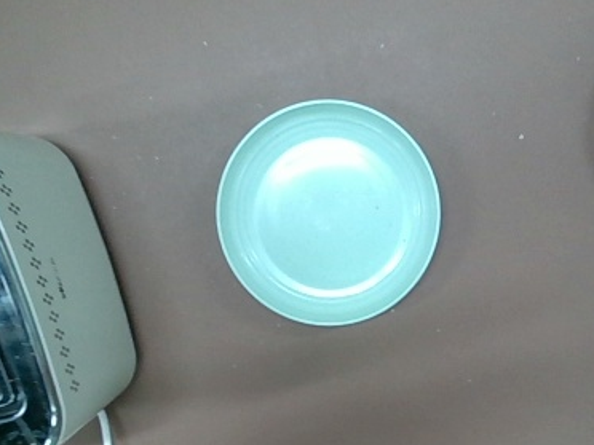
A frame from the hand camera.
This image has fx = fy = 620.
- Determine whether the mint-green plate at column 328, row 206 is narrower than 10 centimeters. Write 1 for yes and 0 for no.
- 0
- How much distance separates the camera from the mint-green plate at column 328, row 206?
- roughly 56.5 centimeters
